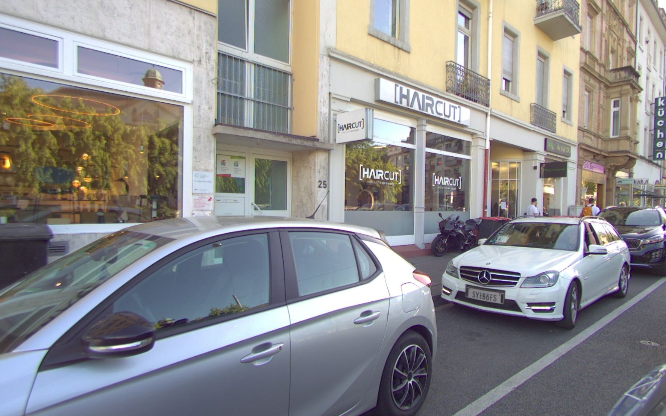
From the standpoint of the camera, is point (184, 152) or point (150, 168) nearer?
point (184, 152)

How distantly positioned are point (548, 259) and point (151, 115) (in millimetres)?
7903

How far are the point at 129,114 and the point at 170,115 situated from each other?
11.0ft

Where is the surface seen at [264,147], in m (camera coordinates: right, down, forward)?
(-1.45, -1.24, 7.86)

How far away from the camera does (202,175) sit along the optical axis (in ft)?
20.2

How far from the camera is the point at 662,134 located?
28661 mm

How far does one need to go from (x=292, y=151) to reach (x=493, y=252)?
15.5 feet

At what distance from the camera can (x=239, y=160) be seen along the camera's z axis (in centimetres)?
753

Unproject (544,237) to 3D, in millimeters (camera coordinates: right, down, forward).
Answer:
(3913, 529, 6883)

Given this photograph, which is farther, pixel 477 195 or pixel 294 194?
pixel 477 195

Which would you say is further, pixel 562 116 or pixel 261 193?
pixel 562 116

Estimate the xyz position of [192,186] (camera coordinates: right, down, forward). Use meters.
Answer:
(-2.29, -0.34, 6.08)

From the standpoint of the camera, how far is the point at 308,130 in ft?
25.8

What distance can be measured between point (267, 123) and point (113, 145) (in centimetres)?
612

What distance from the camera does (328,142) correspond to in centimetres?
765

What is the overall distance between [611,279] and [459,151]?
20.7 feet

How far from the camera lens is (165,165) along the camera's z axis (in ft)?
24.1

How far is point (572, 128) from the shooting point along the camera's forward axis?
682 inches

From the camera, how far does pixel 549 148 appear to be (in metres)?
15.6

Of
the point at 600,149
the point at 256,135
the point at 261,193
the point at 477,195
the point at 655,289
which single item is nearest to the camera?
the point at 256,135

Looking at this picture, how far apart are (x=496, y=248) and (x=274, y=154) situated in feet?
15.7

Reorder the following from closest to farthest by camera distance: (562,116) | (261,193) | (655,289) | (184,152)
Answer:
(184,152), (655,289), (261,193), (562,116)

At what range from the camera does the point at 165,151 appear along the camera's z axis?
7375mm
